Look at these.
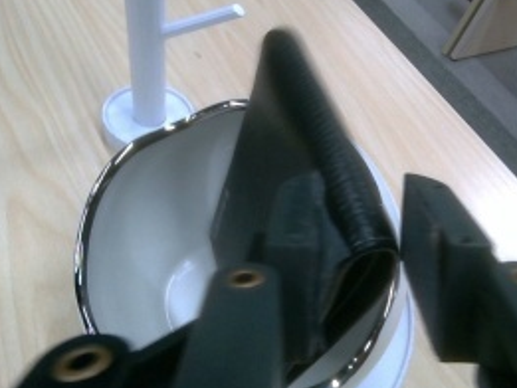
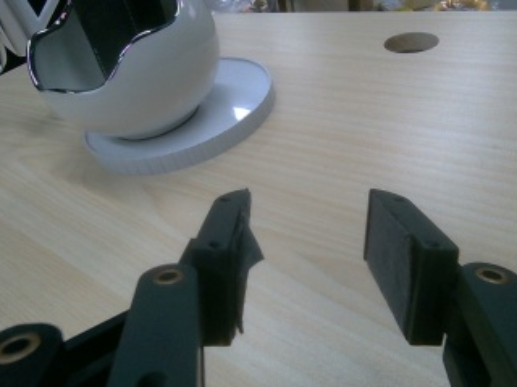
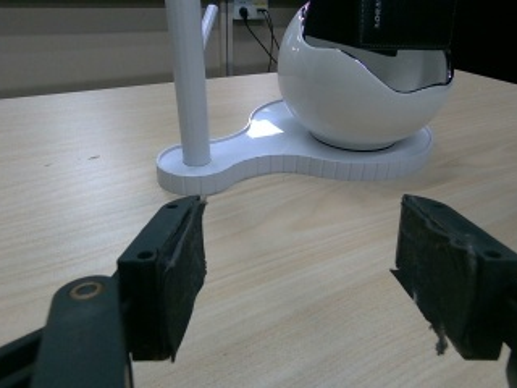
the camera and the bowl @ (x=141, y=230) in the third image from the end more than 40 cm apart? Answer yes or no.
No
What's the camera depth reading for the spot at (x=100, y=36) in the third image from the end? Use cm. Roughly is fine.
35
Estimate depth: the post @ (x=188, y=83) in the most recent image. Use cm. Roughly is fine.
22
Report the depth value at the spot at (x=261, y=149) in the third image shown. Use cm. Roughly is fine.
27
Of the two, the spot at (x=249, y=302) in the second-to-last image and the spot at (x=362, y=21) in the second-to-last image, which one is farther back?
spot at (x=362, y=21) in the second-to-last image
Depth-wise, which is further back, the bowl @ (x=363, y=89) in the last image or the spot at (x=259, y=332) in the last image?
bowl @ (x=363, y=89) in the last image
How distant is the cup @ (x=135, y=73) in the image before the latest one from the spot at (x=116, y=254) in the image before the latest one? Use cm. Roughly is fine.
11
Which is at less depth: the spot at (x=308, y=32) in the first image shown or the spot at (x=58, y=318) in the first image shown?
spot at (x=58, y=318) in the first image shown
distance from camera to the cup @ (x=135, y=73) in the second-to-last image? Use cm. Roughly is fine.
21
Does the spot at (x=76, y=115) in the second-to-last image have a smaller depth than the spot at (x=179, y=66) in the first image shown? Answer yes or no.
Yes
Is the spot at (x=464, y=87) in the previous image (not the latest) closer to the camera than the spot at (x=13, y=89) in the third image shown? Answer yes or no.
Yes
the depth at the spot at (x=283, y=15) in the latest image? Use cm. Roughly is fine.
153
